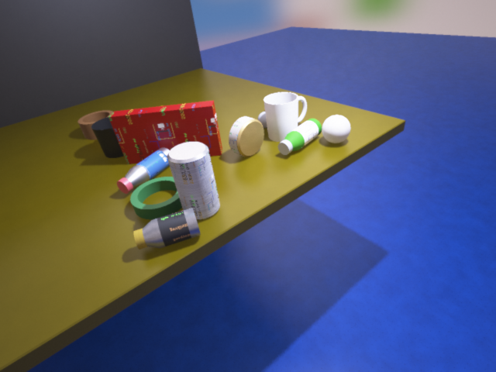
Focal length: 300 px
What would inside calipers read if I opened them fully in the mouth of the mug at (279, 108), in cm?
7.5
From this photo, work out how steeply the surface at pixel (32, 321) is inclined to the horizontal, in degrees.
0
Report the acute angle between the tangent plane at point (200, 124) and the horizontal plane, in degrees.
90
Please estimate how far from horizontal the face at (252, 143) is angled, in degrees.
90
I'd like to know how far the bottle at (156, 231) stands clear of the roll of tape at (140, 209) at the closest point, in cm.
4.2
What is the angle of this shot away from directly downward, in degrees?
55
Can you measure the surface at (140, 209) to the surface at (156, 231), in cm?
9.9
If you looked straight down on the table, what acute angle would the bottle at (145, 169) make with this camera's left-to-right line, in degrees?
61
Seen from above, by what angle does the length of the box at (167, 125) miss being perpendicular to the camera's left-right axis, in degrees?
85
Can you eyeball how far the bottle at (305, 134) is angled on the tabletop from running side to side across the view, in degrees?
48
